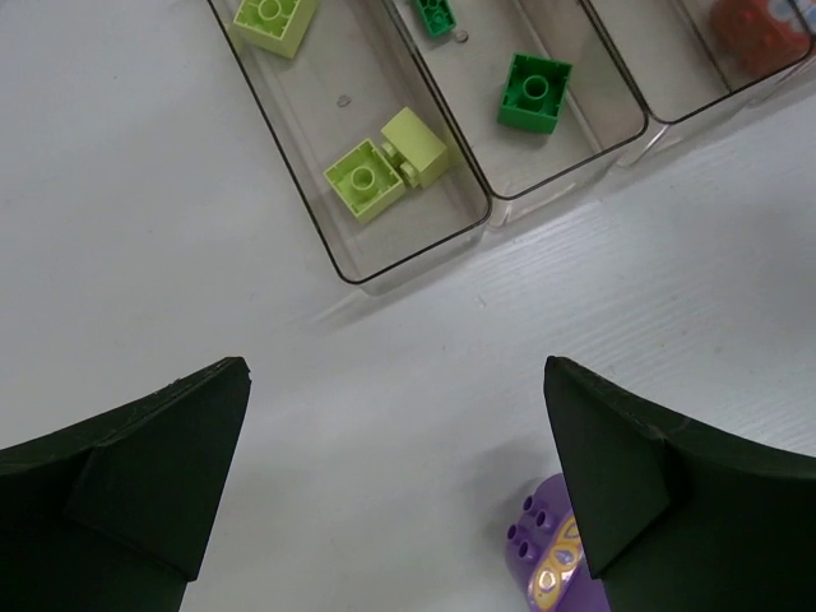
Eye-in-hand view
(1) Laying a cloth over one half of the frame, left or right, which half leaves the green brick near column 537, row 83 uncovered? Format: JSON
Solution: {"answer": "left"}
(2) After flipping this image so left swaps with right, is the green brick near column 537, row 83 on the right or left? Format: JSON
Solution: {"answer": "left"}
